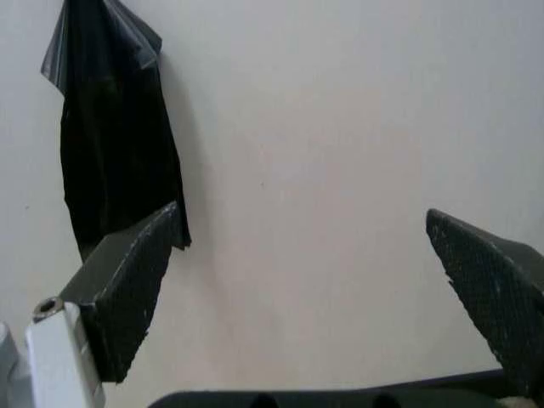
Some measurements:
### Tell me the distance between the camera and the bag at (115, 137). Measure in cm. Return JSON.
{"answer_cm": 45.8}

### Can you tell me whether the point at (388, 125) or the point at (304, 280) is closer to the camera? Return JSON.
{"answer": "point at (388, 125)"}

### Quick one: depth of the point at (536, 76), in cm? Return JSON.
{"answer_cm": 43.3}

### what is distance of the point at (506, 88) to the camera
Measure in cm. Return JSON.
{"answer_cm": 44.1}

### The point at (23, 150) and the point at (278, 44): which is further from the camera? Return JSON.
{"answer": "point at (23, 150)"}

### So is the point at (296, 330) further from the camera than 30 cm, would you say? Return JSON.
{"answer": true}

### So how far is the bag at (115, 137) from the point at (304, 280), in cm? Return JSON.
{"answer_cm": 39.7}

